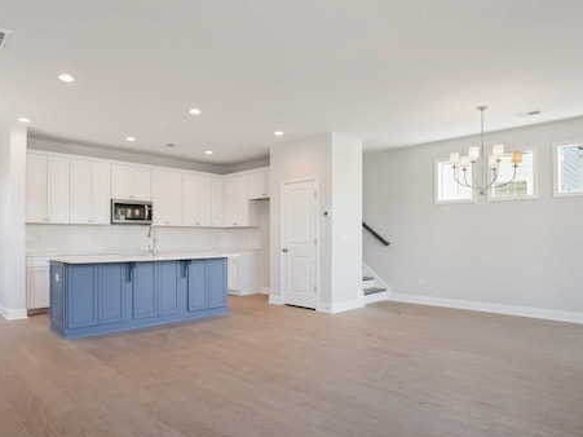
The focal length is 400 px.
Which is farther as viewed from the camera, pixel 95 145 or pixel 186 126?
pixel 95 145

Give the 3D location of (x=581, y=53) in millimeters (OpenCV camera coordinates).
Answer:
(2567, -1463, 3800)

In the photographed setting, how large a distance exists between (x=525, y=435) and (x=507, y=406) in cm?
43

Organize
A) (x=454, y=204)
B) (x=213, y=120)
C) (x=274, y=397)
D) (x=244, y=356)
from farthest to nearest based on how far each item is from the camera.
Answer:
(x=454, y=204), (x=213, y=120), (x=244, y=356), (x=274, y=397)

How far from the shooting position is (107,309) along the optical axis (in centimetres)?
475

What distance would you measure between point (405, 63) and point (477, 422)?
3.06 meters

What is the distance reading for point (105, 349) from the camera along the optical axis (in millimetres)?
4044

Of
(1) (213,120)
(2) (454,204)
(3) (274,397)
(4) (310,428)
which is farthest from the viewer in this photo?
(2) (454,204)

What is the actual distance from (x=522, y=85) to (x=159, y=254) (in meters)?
6.43

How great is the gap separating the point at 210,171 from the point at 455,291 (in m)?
5.59

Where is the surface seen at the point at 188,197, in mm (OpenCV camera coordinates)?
(-2139, -431, 8051)

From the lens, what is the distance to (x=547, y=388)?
3.28 metres

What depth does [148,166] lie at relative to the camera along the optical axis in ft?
24.4

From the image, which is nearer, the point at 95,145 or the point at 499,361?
the point at 499,361

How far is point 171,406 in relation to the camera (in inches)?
107

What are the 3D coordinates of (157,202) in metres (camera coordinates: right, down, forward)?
(-2.62, -0.31, 7.55)

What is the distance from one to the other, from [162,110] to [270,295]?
3.63 meters

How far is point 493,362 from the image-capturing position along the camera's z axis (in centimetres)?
392

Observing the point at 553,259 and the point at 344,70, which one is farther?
the point at 553,259

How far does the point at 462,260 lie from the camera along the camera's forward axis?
22.5 ft

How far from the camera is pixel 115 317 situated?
4.82m

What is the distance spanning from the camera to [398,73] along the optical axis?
13.5 ft

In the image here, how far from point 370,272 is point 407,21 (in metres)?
5.47
